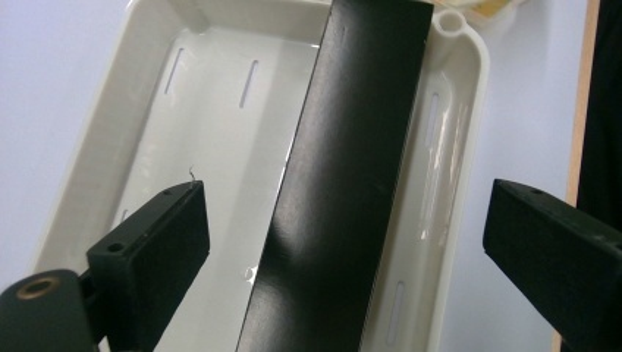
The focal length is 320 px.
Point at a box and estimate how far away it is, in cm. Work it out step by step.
Pixel: (345, 182)
Edge pixels: (286, 166), (393, 192)
Span in the image = sqrt((393 - 286)^2 + (192 - 166)^2) = 110 px
Real span ≈ 4.8 cm
Distance = focal length * real span / span in the image = 320 * 4.8 / 110 = 14.0 cm
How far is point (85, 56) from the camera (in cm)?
22.9
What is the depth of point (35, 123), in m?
0.223
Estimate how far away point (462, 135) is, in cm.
17.2
